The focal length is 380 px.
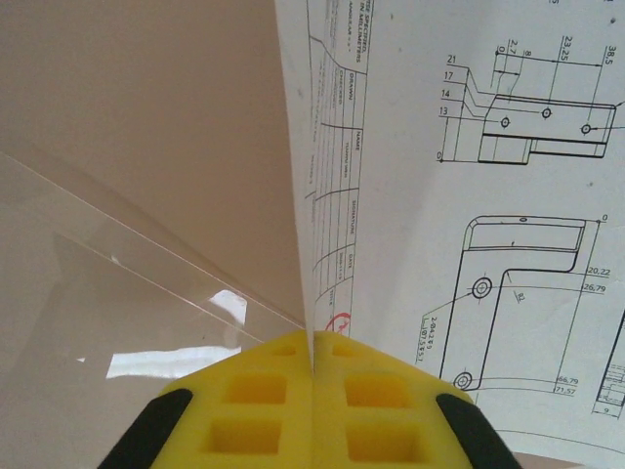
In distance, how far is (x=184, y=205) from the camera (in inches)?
3.92

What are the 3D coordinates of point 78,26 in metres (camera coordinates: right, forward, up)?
(-0.051, 0.082, 0.045)

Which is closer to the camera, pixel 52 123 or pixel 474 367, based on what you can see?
pixel 52 123

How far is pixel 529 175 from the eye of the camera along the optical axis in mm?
131

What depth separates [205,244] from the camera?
0.104 metres

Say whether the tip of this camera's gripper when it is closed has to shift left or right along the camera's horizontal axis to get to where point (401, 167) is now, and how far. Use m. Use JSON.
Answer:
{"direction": "right", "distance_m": 0.027}

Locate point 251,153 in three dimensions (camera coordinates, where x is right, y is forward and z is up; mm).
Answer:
(-16, 101, 21)

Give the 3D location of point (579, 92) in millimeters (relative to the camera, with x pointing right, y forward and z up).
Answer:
(89, 126, 47)

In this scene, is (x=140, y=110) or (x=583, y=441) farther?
(x=583, y=441)

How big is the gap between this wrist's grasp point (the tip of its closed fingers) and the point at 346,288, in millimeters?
30

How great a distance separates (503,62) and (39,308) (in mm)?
149

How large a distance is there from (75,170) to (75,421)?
7.1 centimetres

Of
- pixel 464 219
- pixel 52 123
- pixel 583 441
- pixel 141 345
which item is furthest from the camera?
pixel 583 441

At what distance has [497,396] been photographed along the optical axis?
0.511 feet

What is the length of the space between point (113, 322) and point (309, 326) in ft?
0.179

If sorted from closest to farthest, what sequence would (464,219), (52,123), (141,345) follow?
1. (52,123)
2. (141,345)
3. (464,219)

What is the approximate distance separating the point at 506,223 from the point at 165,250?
4.44 inches

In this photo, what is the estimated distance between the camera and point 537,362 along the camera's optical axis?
0.505 ft

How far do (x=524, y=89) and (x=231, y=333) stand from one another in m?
0.120

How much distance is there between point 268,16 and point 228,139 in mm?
31

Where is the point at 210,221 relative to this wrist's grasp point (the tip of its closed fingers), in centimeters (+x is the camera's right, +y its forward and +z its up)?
(-2.8, 0.8, 3.3)

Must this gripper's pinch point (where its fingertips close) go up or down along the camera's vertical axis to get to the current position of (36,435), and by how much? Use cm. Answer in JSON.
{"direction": "down", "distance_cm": 2.6}

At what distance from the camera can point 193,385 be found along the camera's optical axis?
0.218 ft

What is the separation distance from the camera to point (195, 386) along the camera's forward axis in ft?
0.217

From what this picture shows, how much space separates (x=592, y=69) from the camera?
12.4cm

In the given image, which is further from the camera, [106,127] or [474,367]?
[474,367]

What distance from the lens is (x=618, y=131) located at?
0.131 m
